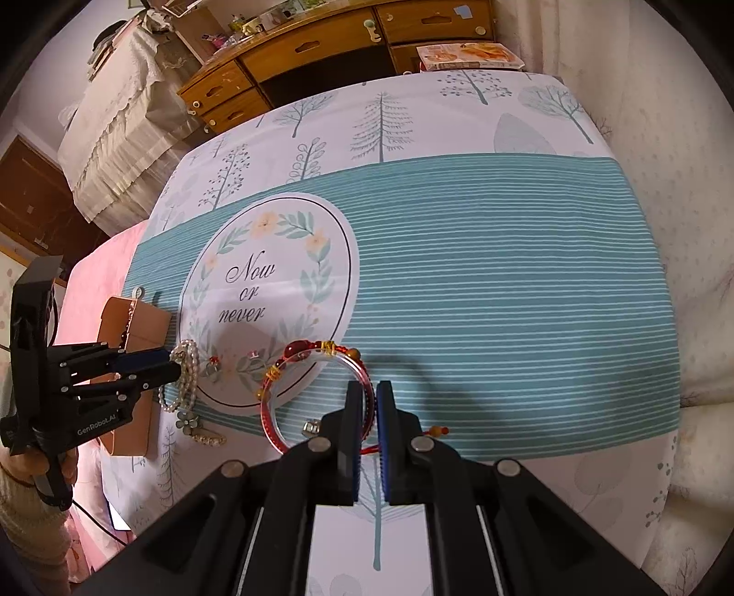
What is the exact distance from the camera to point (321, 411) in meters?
0.172

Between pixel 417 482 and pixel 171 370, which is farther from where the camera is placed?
pixel 171 370

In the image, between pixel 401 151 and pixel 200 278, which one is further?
pixel 200 278

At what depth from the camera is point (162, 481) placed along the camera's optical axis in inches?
7.77

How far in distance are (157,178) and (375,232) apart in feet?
5.060

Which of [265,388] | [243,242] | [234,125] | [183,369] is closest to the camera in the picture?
[265,388]

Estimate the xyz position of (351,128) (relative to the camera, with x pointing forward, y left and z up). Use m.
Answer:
(0.255, 0.018, 0.203)

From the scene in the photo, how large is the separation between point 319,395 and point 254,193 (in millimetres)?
226

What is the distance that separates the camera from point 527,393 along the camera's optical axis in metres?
0.138

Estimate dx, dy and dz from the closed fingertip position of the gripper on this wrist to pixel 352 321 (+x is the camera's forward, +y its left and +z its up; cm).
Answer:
(5.6, 1.1, 3.3)

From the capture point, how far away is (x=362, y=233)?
20.4 cm

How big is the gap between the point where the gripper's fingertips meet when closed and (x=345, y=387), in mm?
47

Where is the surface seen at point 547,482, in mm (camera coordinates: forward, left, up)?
(117, -104, -97)

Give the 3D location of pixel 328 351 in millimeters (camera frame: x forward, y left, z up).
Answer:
(140, 20, -18)

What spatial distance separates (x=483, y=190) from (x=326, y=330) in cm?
15.7

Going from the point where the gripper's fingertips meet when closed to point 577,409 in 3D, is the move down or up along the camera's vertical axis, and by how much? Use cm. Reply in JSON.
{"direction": "down", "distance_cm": 1.8}

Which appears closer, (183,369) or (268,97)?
(183,369)

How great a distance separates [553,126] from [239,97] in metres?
1.116

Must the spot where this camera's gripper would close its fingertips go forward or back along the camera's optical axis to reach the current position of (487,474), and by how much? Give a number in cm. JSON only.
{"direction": "back", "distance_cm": 6.2}

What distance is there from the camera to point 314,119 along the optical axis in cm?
28.5

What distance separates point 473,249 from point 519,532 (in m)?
0.165

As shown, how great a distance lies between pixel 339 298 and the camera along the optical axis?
0.634ft

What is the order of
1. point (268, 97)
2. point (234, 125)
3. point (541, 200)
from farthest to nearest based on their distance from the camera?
point (234, 125)
point (268, 97)
point (541, 200)

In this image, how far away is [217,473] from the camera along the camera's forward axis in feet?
0.199

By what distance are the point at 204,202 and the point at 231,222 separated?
0.302ft

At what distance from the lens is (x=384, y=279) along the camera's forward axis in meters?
0.187

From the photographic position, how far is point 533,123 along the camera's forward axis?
19.1cm
